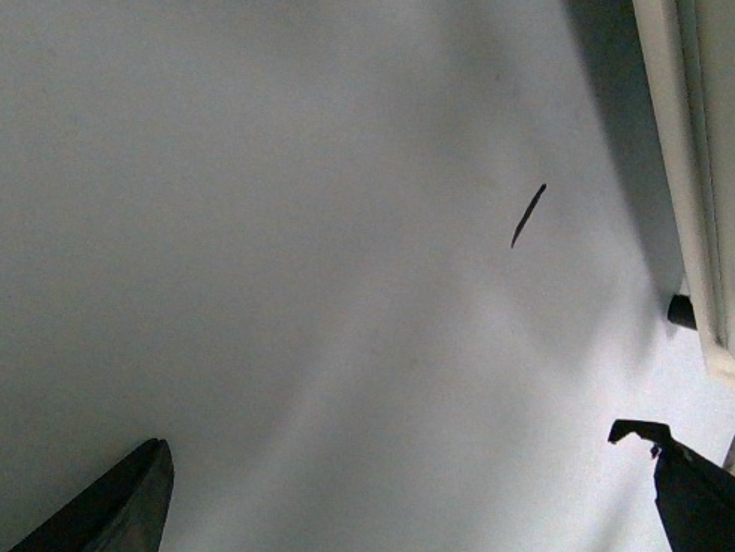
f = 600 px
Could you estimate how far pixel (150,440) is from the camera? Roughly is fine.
Looks like 9 cm.
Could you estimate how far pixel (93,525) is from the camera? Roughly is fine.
Looks like 7 cm.
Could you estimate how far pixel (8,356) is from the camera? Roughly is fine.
Looks like 8 cm.
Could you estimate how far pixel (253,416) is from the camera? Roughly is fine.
Looks like 11 cm.
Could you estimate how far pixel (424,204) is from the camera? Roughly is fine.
Looks like 14 cm.
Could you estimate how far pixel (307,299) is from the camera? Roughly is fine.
Looks like 12 cm.
